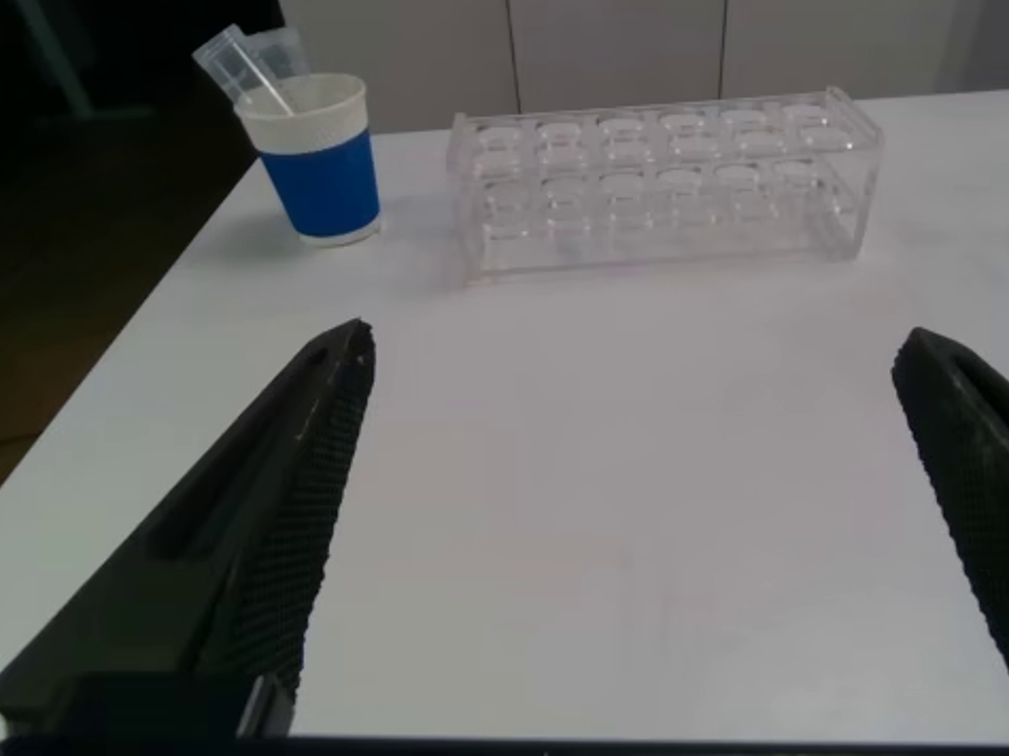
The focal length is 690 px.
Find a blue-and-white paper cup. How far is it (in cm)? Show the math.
Location: (311, 141)
Edges: (297, 78), (318, 242)
Apparent size = √((318 - 297)² + (242 - 78)²) = 165 px
Physical size ≈ 10.5 cm
Depth = focal length · physical size / apparent size = 690 · 10.5 / 165 = 43.9 cm
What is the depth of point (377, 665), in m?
0.24
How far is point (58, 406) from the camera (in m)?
1.54
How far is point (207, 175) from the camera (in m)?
2.41
